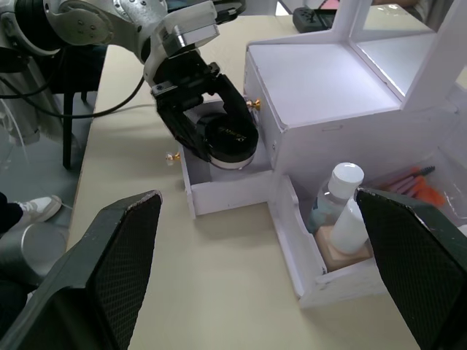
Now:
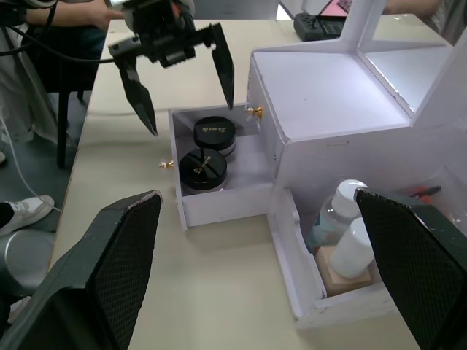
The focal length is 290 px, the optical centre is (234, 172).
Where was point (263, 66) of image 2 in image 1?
[258, 59]
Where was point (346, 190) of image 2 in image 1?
[341, 173]
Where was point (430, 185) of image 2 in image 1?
[424, 166]
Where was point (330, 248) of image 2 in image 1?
[329, 227]
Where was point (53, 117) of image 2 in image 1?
[58, 117]
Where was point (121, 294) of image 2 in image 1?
on the gripper
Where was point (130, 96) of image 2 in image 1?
moved
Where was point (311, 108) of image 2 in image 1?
[306, 97]
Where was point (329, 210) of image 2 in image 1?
[326, 193]
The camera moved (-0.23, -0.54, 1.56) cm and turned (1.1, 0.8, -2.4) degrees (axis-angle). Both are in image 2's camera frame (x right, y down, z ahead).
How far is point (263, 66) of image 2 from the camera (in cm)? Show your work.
Same point in image 1: (258, 59)
Lens distortion: small
Corrected for the turn = (258, 59) rotated by (-1.1, -0.8, 2.4) degrees = (258, 66)
Disparity in x = 258 - 263 = -5 px, too small to triangulate
Depth by eye ≈ 31.0 cm
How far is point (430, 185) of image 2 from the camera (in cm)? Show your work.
Same point in image 1: (424, 166)
Lens distortion: small
Corrected for the turn = (424, 166) rotated by (-1.1, -0.8, 2.4) degrees = (418, 179)
Disparity in x = 418 - 430 = -12 px
Pixels from centre = 418 - 234 = 184 px
Depth = (focal length × move right - pixels from centre × move ahead) / disparity = (290 × (-0.23) - 184 × 1.56) / (-12) = (-66.7 - 287.04) / (-12) = -353.74 / (-12) = 29.5 cm
